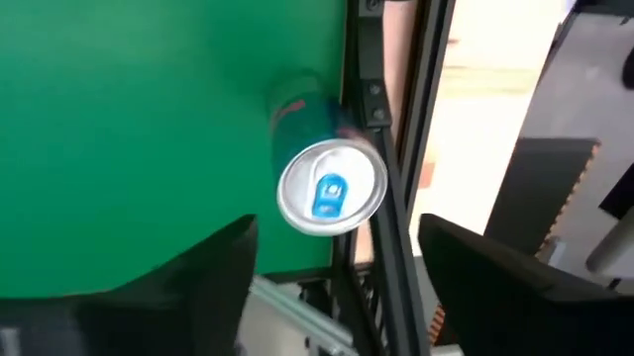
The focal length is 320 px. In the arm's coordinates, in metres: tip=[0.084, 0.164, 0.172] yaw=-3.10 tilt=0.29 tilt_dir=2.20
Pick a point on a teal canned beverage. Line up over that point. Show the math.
Teal canned beverage: at (330, 190)
Spot straight below the gripper: (324, 164)
Offset right in the image ~ 0.002 m
Offset up in the image ~ -0.014 m
Image right, in the arm's axes = (cos(yaw), sin(yaw)) = (cos(-3.10), sin(-3.10)) = (-0.999, -0.042)
Image up, in the arm's axes = (-sin(yaw), cos(yaw)) = (0.042, -0.999)
Move = offset right * image right + offset up * image up = 0.002 * (-0.999, -0.042) + (-0.014) * (0.042, -0.999) = (-0.003, 0.014) m
New position = tip + move = (0.084, 0.164) + (-0.003, 0.014) = (0.081, 0.178) m
Length of the move = sqrt((-0.003)**2 + 0.014**2) = 0.014 m
Lined up to begin with (within 0.02 m)? 0.014 < 0.02, so yes
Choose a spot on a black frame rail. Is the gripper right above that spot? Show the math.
Black frame rail: at (369, 99)
Spot straight below the gripper: (324, 164)
Offset right in the image ~ 0.045 m
Offset up in the image ~ -0.003 m
Image right, in the arm's axes = (cos(yaw), sin(yaw)) = (cos(-3.10), sin(-3.10)) = (-0.999, -0.042)
Image up, in the arm's axes = (-sin(yaw), cos(yaw)) = (0.042, -0.999)
Move = offset right * image right + offset up * image up = 0.045 * (-0.999, -0.042) + (-0.003) * (0.042, -0.999) = (-0.045, 0.001) m
New position = tip + move = (0.084, 0.164) + (-0.045, 0.001) = (0.039, 0.165) m
Length of the move = sqrt((-0.045)**2 + 0.001**2) = 0.045 m
Lined up (within 0.02 m)? 0.045 >= 0.02, so no
